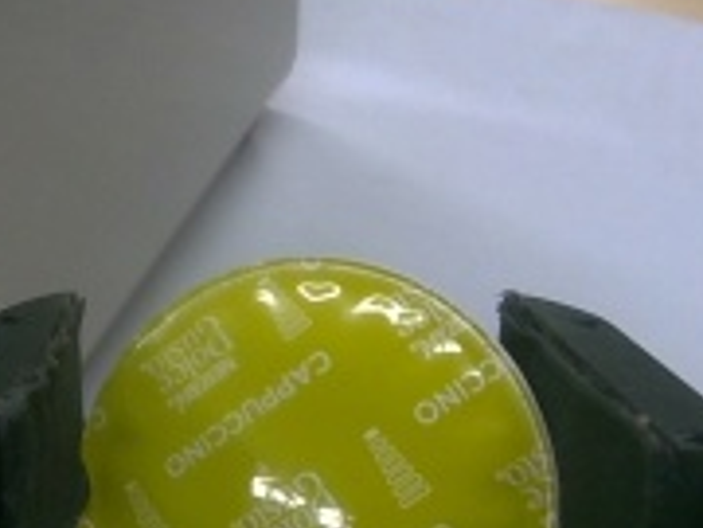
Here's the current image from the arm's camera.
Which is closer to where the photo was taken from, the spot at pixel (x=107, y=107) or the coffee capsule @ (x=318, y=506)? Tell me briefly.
Should be the coffee capsule @ (x=318, y=506).
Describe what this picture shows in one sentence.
A shiny yellow-green coffee capsule lid printed with the word "CAPPUCCINO" sits between two dark gripper jaws, with plain white and grey surfaces behind it.
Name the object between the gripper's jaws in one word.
Capsule
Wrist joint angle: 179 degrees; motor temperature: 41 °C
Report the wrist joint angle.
The wrist joint angle is 179 degrees.
